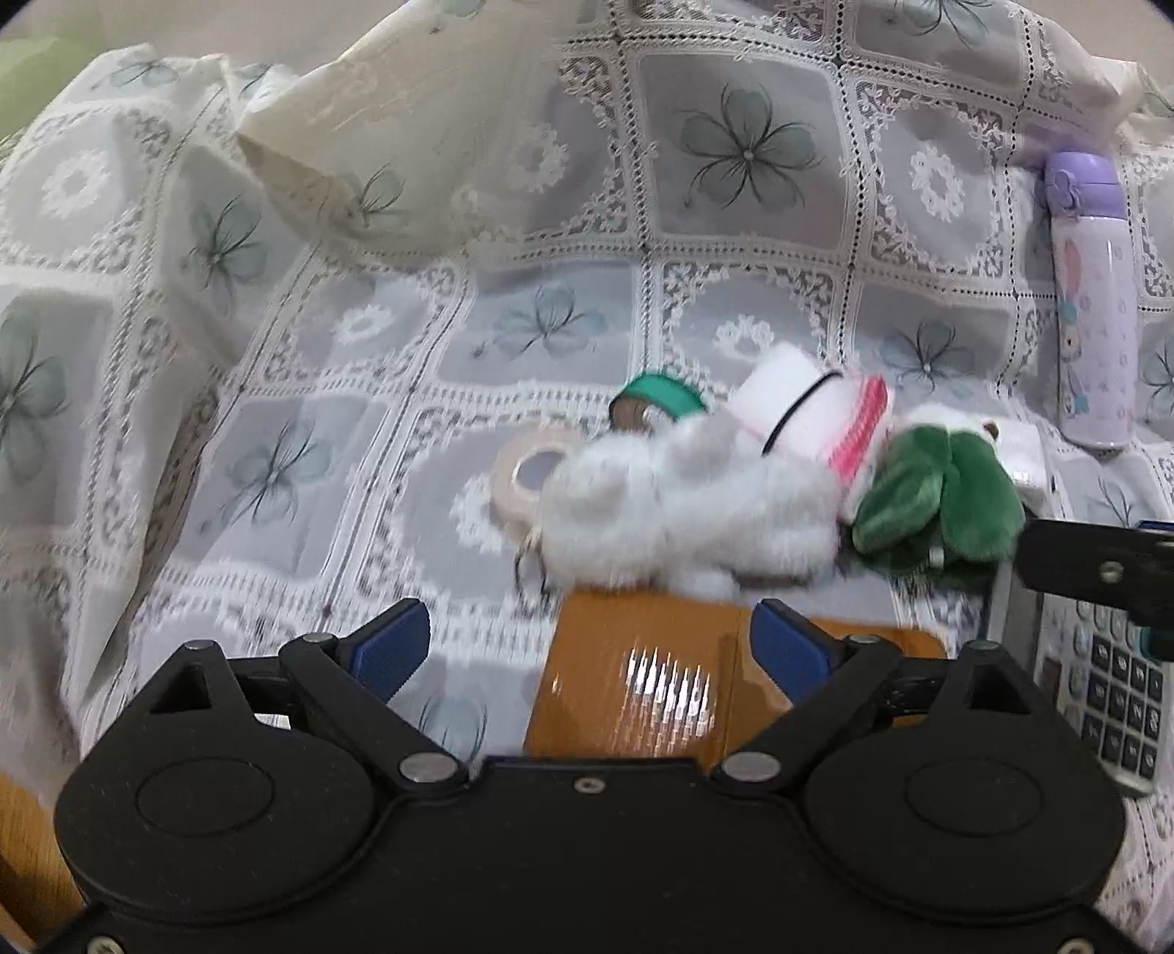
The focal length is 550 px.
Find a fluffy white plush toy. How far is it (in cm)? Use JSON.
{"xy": [674, 511], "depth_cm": 18.3}
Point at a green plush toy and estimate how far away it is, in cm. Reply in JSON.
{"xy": [939, 505], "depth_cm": 18.2}
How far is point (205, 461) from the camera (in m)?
0.255
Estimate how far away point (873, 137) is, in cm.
22.6
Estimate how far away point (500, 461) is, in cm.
25.7
